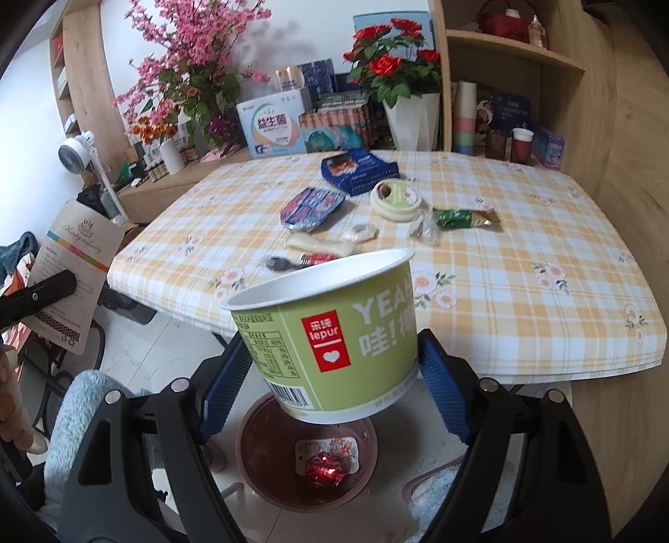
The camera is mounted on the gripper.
Depth comparison of point (290,134) and point (209,192): the farther is point (290,134).
In camera coordinates, point (246,75) has a depth of 847 millimetres.
Along the camera's viewing axis, point (386,353) is 86 millimetres out.
Between point (211,146) and point (274,137), the one more in the foreground is point (274,137).
Looking through the camera, point (494,289) is about 274 millimetres away.
